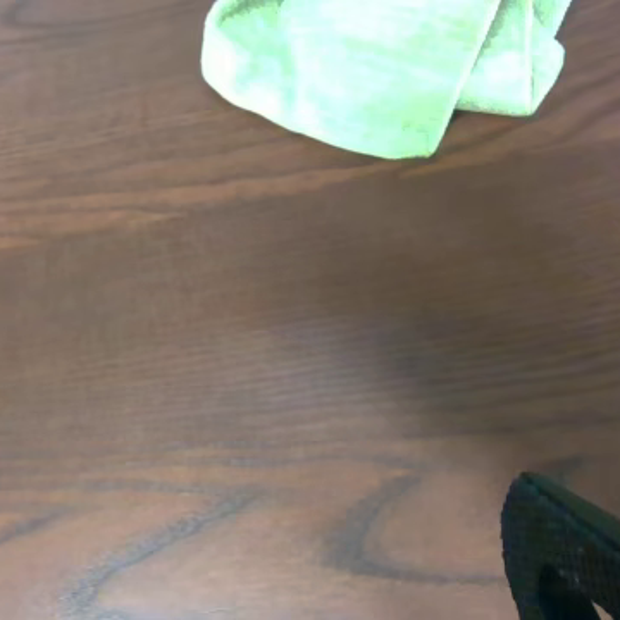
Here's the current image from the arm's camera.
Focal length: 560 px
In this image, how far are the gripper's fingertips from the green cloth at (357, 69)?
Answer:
335 mm.
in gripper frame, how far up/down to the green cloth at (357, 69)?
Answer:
62 mm up.
